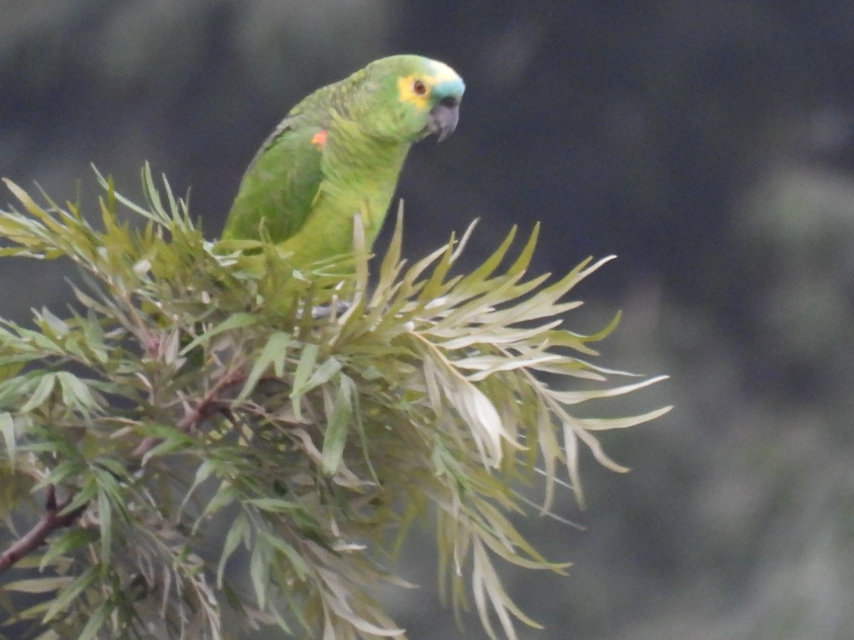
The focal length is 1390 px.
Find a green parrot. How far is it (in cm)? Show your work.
Pixel: (342, 156)
Endpoints: (223, 238), (445, 64)
Size in the image = √((445 − 223)² + (238 − 64)²) = 282 px
Physical size ≈ 21.0 cm
Depth = focal length × physical size ÷ size in the image = 1390 × 21.0 ÷ 282 = 103.5 cm
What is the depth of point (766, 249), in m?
1.226
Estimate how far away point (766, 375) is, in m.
1.230
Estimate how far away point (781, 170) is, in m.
1.225
